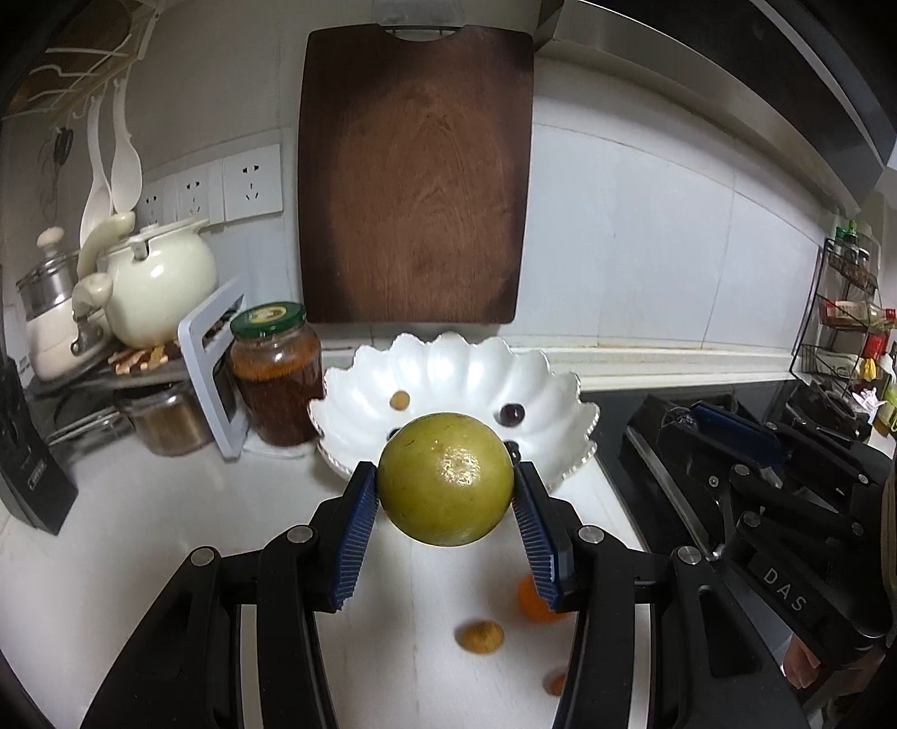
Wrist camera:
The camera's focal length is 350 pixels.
Prompt: Suppose someone mistakenly exchanged the positions of the green lid and the tan fruit at pixel [479, 636]. Would the green lid end up on the left or right of the tan fruit at pixel [479, 636] from this camera's view?
[1] left
[2] right
Response: 2

Prompt: If your eyes travel up the frame, which of the cream teapot or the tan fruit at pixel [479, 636] is the final one they meet?
[1] the tan fruit
[2] the cream teapot
Response: 2

Prompt: Which side of the cream teapot would you tap to send it toward the middle of the picture, right or left?
[1] left
[2] right
Response: 1

Prompt: With one ping from a sonar on the camera, would it pick up the echo off the large green-yellow citrus fruit at pixel [445, 479] after the one off the green lid?
[1] yes
[2] no
Response: 2

Prompt: Between the green lid and the image centre, which has the larger pixel x-coordinate, the object or the centre?
[1] the centre
[2] the object
Response: 1

